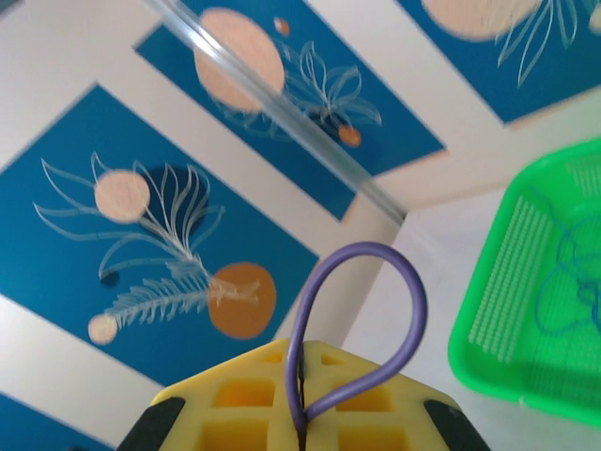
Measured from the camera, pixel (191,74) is 824 mm away.
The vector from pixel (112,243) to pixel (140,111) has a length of 281 mm.
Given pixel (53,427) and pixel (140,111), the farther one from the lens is pixel (140,111).
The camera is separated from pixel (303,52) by 736 mm.
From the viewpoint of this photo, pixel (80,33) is 735 mm away.
